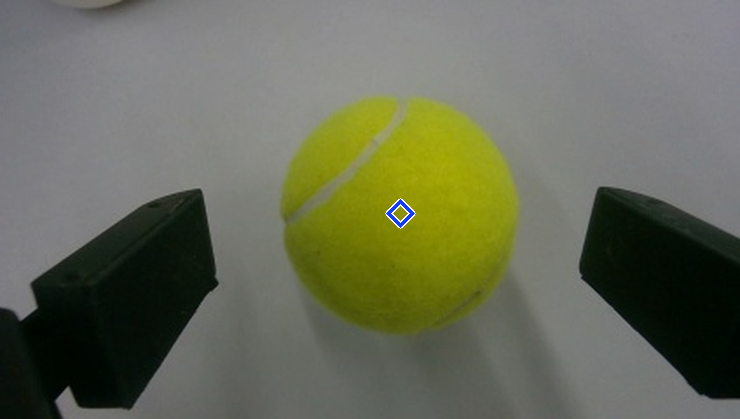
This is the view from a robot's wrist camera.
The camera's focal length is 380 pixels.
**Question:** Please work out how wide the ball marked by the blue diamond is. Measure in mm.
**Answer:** around 59 mm

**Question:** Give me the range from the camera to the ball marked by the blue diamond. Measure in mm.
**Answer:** around 80 mm

